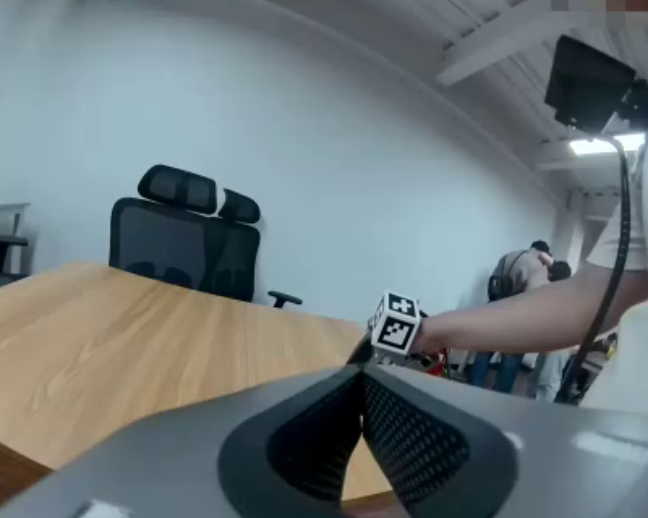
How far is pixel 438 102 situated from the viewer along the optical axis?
144.2 cm

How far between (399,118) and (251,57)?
1015 mm

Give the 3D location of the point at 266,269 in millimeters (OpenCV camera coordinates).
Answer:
(-351, 64, 1505)

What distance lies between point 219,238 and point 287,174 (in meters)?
0.552

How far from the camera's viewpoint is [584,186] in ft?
5.712

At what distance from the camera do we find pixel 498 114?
148.1cm

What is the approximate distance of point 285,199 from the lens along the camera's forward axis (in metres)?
1.453

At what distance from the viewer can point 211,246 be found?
45.33 inches

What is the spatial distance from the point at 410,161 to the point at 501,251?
1.169 metres

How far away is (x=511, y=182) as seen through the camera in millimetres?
1671

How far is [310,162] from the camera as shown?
4.692ft

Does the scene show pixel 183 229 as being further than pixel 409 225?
No

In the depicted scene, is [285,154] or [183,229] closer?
[183,229]

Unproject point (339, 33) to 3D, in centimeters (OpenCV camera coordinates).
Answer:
(3.5, -143.1, 121.8)

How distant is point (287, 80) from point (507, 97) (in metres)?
1.598

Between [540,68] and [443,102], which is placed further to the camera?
[443,102]

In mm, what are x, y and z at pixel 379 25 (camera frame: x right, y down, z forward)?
(303, -1583, 1229)

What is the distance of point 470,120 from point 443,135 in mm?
284

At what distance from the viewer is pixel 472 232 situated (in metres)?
1.676

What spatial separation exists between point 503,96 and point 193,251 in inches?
88.74

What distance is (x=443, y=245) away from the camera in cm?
164.3
